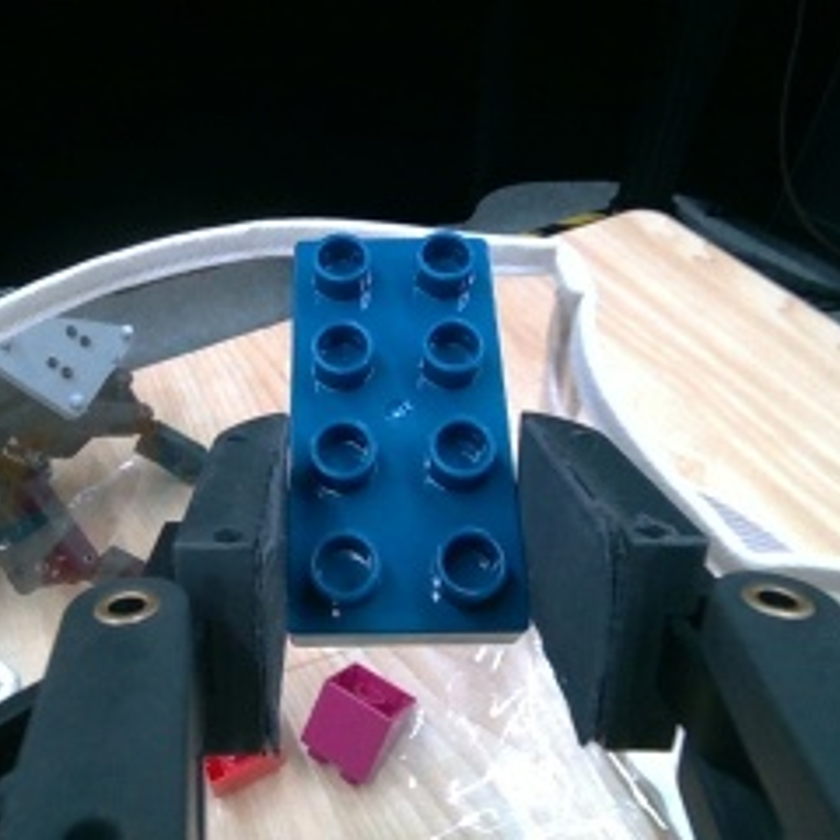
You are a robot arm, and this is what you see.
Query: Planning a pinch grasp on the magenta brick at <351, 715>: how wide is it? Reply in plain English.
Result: The true width of the magenta brick at <351, 715> is 3.5 cm.
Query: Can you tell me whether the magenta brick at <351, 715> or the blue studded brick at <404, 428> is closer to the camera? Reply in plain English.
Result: Between the magenta brick at <351, 715> and the blue studded brick at <404, 428>, the one more in the foreground is the blue studded brick.
